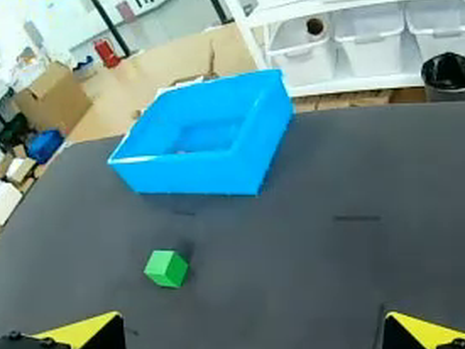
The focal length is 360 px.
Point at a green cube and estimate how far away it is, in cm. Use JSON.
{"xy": [166, 268], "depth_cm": 35.2}
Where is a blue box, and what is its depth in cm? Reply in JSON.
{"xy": [207, 155], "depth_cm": 38.5}
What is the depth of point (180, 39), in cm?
331.0
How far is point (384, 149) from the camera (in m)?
0.388
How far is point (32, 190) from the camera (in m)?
0.707
